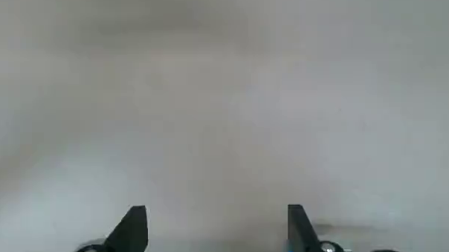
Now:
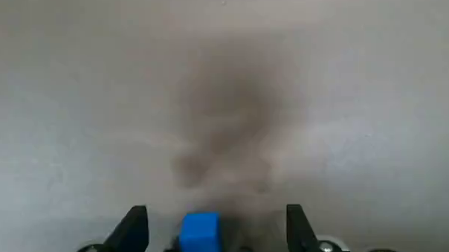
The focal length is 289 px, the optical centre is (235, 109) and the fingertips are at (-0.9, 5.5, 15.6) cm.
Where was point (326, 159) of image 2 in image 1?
[384, 213]
